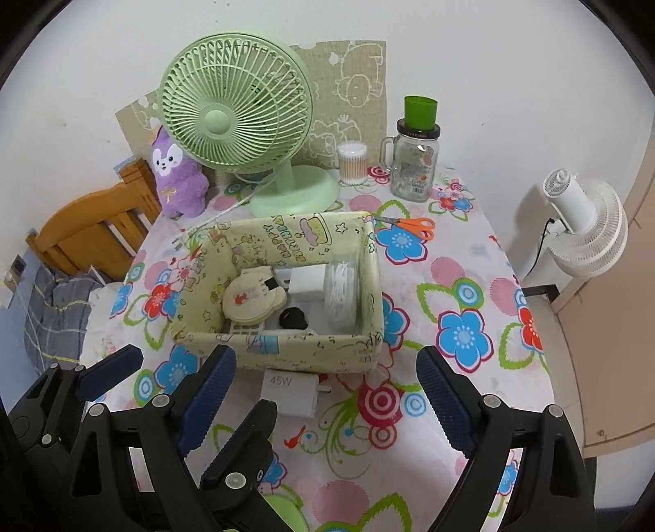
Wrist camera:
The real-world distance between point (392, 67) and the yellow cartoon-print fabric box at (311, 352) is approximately 48.8 cm.
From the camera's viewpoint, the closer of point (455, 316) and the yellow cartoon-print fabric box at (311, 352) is the yellow cartoon-print fabric box at (311, 352).
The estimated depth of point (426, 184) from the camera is 37.8 cm.
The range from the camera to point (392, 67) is 33.0 cm.
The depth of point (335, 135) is 45.5 cm.
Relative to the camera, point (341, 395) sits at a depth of 25.1 cm.
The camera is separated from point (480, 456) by 4.6 cm.
